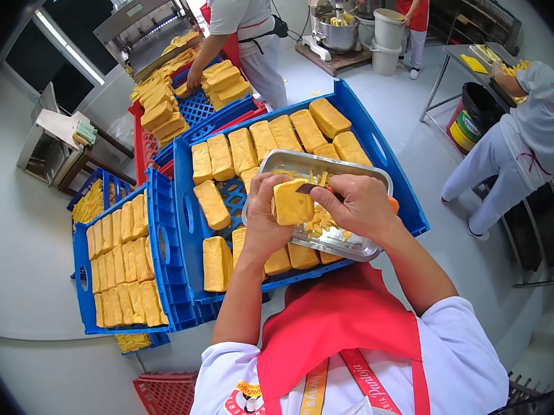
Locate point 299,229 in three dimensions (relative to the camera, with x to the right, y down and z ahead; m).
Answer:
(0.050, 0.049, 0.466)

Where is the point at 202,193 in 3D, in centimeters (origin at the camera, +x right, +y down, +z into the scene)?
(-20.5, -3.9, 55.8)

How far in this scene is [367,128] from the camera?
499mm

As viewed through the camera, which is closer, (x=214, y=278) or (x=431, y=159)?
(x=214, y=278)

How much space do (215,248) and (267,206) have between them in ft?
0.82

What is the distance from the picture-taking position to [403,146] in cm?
152.4

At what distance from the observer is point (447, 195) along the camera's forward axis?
3.863 ft

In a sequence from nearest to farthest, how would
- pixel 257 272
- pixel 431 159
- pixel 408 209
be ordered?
1. pixel 257 272
2. pixel 408 209
3. pixel 431 159

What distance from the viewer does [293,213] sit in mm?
308

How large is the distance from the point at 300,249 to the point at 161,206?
17.01 inches

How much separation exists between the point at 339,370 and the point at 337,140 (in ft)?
1.69

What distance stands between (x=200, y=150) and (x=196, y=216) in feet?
0.67

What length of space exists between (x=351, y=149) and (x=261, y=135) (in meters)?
0.25

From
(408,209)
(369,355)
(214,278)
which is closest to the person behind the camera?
(369,355)

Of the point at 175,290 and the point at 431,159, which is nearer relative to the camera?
the point at 175,290

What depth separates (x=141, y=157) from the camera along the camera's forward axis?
92.7 cm

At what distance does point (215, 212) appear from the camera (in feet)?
1.73

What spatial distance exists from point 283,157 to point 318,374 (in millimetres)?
458

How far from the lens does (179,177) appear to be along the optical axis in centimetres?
54.2

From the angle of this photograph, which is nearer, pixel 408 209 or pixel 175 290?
pixel 408 209

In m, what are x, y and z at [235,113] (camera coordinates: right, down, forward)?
(-0.170, -0.383, 0.796)

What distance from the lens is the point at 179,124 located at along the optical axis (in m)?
0.75

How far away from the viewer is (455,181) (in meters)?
1.11
